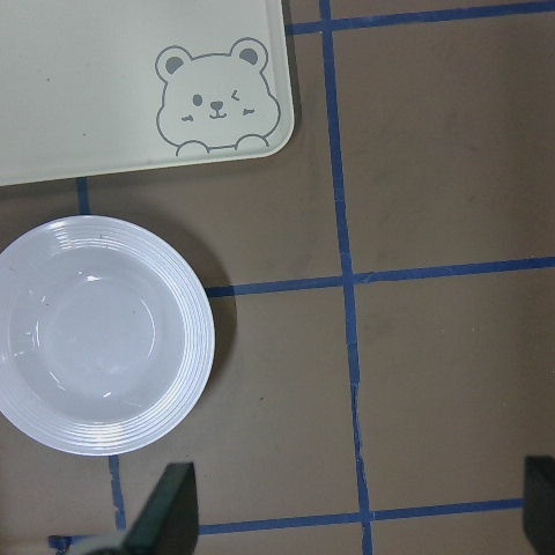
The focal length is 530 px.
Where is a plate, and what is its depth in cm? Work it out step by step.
Position in the image: (91, 332)
Opposite edges: (92, 216), (92, 454)
Apparent size = 454 - 216 = 238 px
Physical size ≈ 22.4 cm
Depth = focal length * physical size / apparent size = 530 * 22.4 / 238 = 49.9 cm
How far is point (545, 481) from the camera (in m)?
0.133
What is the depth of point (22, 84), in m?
0.499
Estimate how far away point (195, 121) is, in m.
0.504
